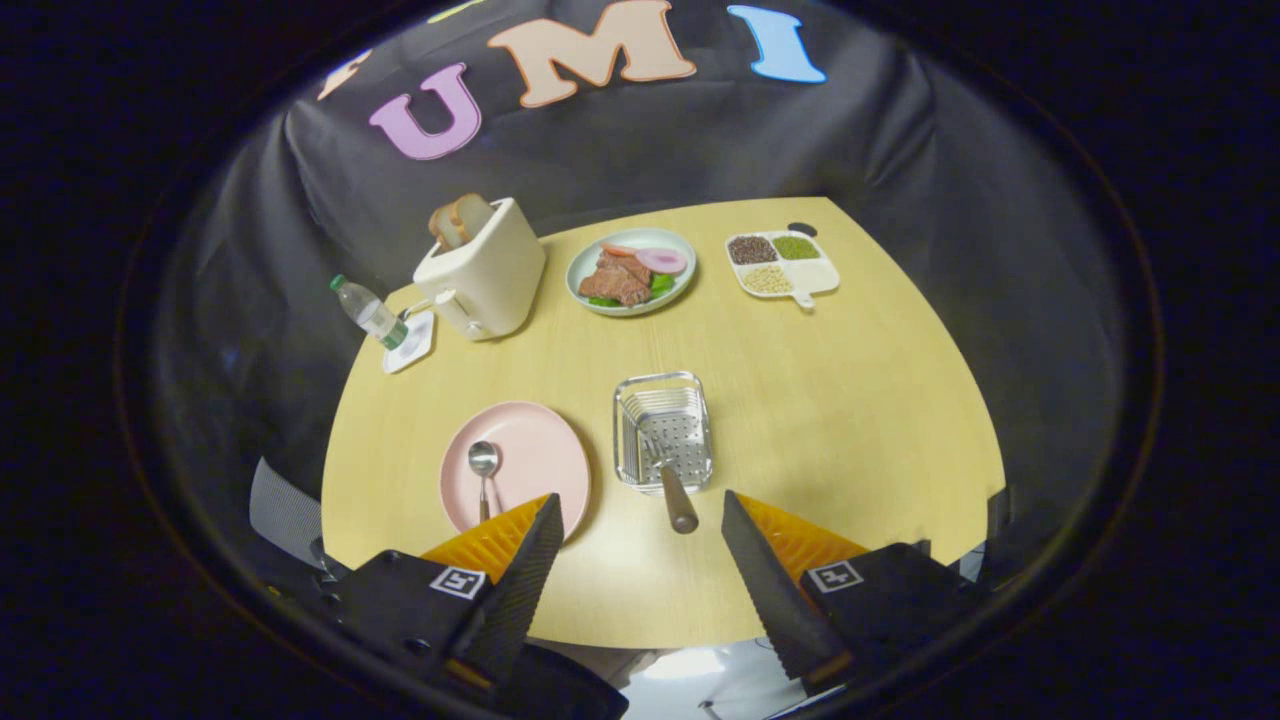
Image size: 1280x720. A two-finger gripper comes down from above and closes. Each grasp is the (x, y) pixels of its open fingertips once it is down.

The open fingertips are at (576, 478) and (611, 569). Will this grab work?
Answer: No

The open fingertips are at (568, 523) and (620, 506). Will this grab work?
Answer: No

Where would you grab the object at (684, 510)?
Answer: [[628, 518], [730, 484]]

